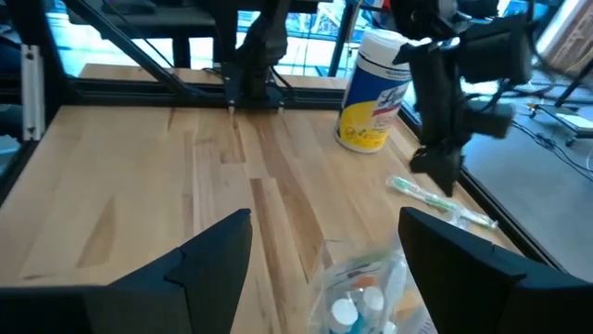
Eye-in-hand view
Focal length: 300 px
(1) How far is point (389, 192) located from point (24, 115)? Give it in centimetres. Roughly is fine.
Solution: 62 centimetres
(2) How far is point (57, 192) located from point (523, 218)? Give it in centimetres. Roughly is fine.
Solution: 234 centimetres
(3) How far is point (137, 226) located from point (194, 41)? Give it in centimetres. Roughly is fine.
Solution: 73 centimetres
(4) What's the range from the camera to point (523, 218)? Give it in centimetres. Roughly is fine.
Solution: 193 centimetres
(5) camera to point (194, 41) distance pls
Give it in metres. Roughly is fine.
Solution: 0.94 metres
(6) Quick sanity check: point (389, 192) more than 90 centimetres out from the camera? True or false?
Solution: false
